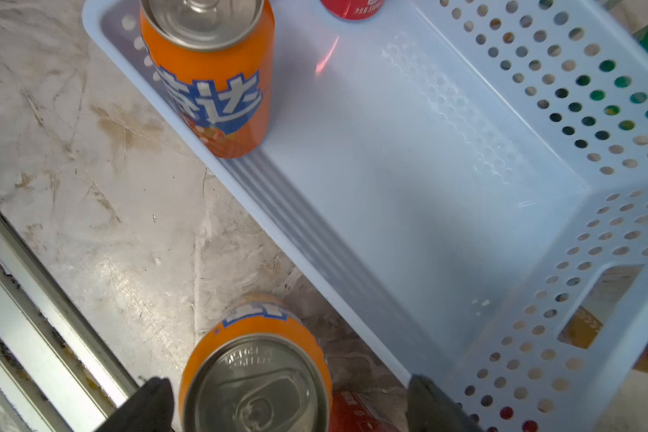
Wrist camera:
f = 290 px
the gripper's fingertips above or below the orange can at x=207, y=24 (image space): Below.
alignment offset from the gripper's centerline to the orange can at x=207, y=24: 3.7 cm to the left and 10.4 cm up.
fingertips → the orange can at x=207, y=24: 14.1 cm.
